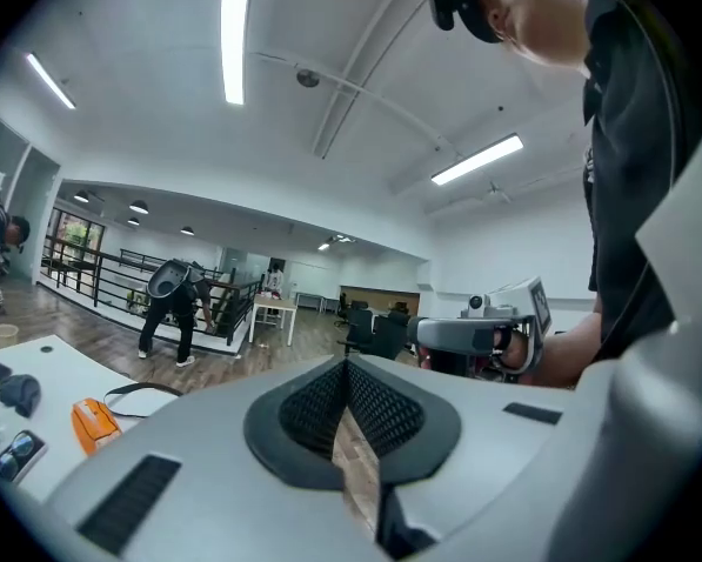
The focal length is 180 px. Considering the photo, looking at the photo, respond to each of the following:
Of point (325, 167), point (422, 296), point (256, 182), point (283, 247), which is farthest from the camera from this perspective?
point (283, 247)

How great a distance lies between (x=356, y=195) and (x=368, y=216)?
0.431 m

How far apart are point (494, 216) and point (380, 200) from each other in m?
2.086

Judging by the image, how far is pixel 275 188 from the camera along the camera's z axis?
232.4cm

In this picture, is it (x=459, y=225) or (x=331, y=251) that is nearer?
(x=459, y=225)

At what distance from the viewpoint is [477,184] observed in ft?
7.614

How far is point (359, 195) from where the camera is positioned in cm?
292.4

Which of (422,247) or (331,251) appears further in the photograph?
(331,251)

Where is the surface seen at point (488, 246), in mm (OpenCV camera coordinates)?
(2382, -566, 2607)

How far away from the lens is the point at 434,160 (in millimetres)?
2243

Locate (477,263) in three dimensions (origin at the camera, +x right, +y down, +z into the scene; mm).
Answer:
(2257, -276, 2776)

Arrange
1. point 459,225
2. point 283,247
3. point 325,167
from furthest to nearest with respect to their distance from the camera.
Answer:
point 283,247, point 459,225, point 325,167

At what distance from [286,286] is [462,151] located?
203.63 inches

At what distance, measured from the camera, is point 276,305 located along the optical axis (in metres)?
3.043

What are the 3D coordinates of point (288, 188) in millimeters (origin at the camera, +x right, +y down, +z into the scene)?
(-951, -1416, 2410)

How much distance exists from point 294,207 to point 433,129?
2.159 metres

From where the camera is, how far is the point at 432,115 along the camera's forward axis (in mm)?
1529

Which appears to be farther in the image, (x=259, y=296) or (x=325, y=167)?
(x=259, y=296)

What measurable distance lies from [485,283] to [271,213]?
3.610 meters

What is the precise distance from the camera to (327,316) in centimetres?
580.9

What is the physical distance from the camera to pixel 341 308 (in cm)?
541.1

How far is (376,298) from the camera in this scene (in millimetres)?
5444

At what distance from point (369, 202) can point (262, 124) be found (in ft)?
7.331
